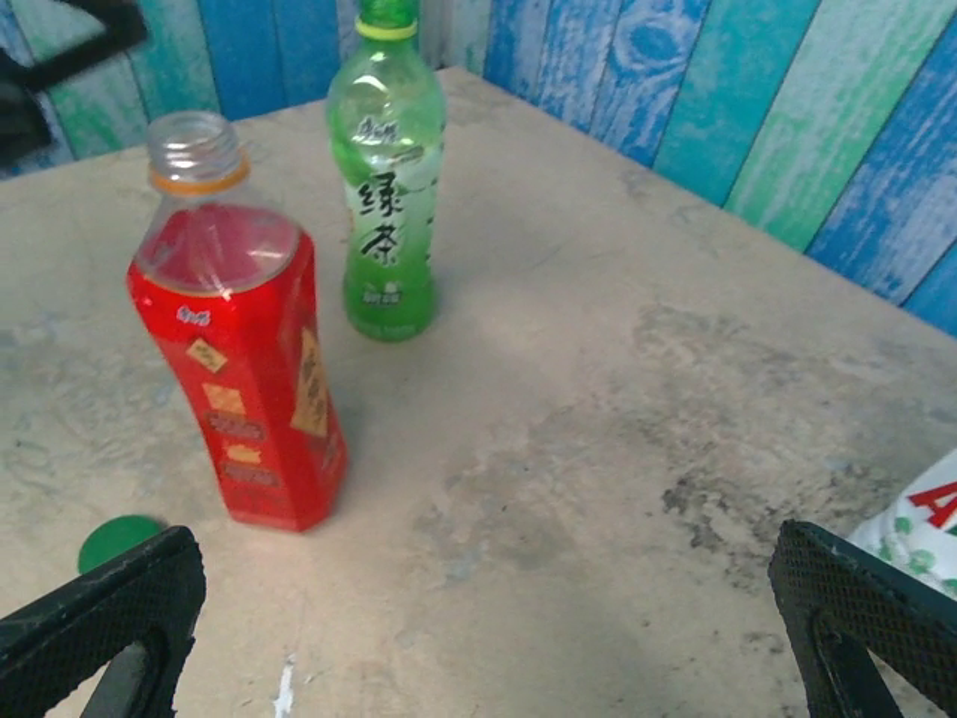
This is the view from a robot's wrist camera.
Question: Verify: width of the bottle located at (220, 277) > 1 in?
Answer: yes

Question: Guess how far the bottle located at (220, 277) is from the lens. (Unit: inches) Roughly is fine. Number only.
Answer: 8

